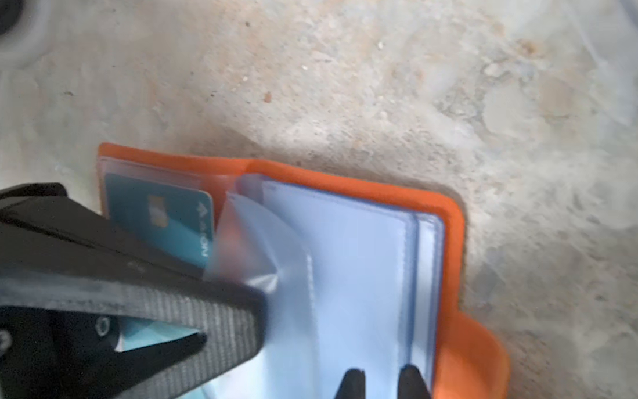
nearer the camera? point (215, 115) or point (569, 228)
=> point (569, 228)
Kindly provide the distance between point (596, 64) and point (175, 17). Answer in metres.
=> 0.151
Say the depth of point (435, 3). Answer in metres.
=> 0.094
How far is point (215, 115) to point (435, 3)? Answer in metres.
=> 0.094
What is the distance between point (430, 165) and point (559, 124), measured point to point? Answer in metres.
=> 0.034
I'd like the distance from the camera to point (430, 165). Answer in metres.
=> 0.104
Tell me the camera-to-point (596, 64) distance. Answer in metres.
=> 0.075
